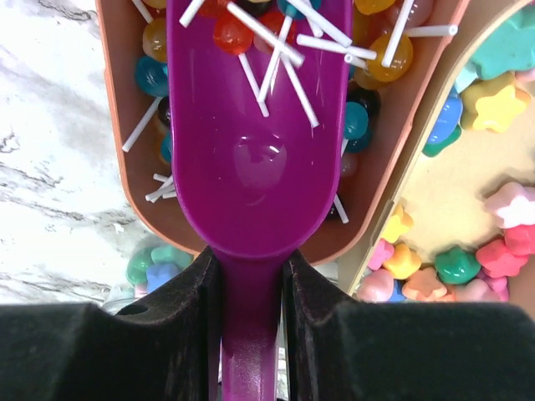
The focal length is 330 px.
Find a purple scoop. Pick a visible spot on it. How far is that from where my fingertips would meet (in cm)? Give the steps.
Where the fingertips would meet: pixel (257, 245), depth ≈ 14.9 cm
Purple scoop: pixel (257, 177), depth ≈ 13.2 cm
Forward = object depth - fingertip depth = 13.2 - 14.9 = -1.7 cm
Right of the fingertips ≈ 0.1 cm
Down from the fingertips ≈ -3.0 cm
Distance = sqrt(forward^2 + right^2 + down^2) = sqrt((-1.7)^2 + 0.1^2 + (-3.0)^2) = 3.4 cm
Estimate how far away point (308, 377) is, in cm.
6.0
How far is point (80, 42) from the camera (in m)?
0.142
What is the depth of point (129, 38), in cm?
11.4
